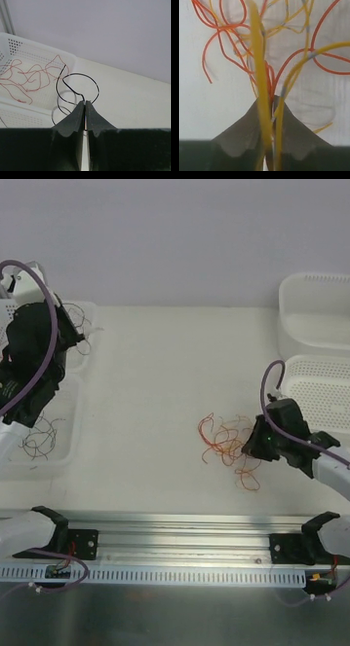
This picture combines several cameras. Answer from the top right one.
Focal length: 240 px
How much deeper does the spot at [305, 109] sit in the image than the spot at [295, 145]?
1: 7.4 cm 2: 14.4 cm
2: 14.4 cm
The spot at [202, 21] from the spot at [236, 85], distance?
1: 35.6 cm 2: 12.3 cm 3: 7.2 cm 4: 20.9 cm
3: 7.2 cm
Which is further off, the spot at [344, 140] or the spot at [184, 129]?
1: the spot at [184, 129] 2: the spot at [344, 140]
1: the spot at [184, 129]
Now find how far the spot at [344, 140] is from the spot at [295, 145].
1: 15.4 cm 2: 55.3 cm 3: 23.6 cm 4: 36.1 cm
1: 15.4 cm
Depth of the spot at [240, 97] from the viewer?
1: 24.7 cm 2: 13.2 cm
1: 24.7 cm
